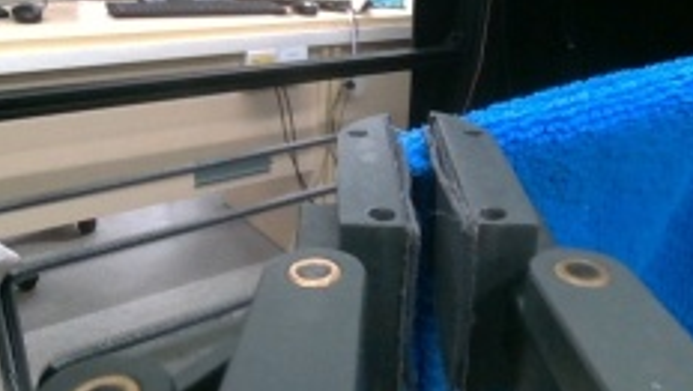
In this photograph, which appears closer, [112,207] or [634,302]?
[634,302]

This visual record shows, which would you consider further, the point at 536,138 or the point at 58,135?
the point at 58,135

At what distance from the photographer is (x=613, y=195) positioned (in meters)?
0.147

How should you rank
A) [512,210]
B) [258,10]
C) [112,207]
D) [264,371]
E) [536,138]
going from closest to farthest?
[264,371], [512,210], [536,138], [112,207], [258,10]

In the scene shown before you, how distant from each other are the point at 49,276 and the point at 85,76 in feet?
2.460

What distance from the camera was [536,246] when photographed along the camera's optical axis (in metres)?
0.079

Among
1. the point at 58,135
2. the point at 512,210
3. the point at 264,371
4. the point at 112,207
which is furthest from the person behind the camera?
the point at 112,207

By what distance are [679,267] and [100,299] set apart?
173.3cm

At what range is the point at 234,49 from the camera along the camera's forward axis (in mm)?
1441

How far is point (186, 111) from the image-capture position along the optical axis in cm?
148.7

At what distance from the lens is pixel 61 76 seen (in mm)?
1260

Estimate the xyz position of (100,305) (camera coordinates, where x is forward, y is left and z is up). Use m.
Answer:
(1.699, 0.636, -0.281)

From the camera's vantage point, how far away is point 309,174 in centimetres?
174.9

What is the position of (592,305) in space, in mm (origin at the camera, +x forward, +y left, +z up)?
(66, -25, -11)

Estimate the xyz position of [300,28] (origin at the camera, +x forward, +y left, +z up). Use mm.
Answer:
(1556, 114, 410)

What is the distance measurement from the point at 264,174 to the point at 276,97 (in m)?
0.205

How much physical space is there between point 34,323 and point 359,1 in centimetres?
119.5

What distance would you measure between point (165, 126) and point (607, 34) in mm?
1000

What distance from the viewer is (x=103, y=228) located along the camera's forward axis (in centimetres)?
204.2

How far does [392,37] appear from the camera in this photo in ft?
5.590

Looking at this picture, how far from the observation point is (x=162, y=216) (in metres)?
2.154

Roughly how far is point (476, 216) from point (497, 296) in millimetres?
10
